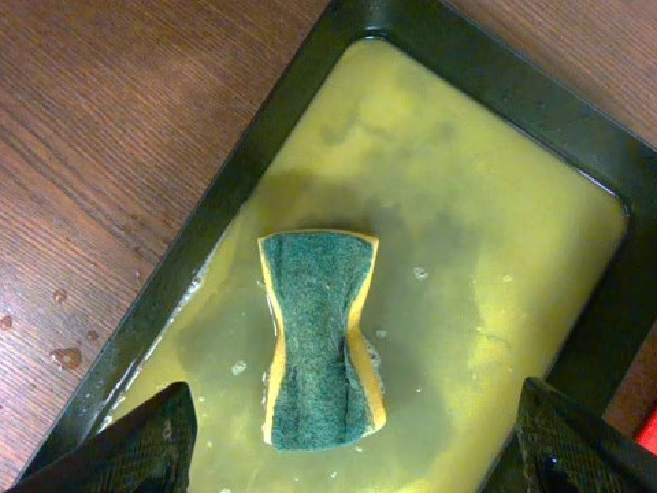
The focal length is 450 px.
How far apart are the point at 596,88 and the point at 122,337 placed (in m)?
0.26

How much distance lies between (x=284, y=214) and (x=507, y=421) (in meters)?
0.15

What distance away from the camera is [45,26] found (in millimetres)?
218

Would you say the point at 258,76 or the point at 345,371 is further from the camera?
the point at 258,76

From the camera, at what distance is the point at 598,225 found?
222mm

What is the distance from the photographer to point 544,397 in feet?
0.27

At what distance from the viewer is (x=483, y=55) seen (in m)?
0.20

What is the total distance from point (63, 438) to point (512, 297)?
0.21m

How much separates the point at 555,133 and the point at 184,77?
0.18 metres

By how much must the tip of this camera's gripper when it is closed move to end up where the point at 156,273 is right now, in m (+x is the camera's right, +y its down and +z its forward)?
(-0.073, -0.024, 0.084)

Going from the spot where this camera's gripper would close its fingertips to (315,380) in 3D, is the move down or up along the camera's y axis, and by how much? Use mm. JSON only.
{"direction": "down", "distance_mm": 20}

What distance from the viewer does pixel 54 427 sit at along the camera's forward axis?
0.17m

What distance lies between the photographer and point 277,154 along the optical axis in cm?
21.7

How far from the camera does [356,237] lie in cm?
19.1

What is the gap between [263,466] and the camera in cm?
21.3

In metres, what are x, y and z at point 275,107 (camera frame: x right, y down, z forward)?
(-0.022, -0.060, 0.194)

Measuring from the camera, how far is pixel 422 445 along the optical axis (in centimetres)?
21.5

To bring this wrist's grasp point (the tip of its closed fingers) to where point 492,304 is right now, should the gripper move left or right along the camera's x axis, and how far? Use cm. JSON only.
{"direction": "right", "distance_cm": 7.7}

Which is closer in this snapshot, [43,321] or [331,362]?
[331,362]

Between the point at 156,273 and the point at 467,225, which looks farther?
the point at 467,225

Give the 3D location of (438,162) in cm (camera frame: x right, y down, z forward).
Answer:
(5.6, -4.2, 22.0)

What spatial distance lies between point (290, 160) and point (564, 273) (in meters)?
0.15

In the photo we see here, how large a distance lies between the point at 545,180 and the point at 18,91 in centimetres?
25.9

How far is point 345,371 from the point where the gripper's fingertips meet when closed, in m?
0.09

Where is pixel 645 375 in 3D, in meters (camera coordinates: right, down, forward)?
(0.168, 0.068, 0.221)
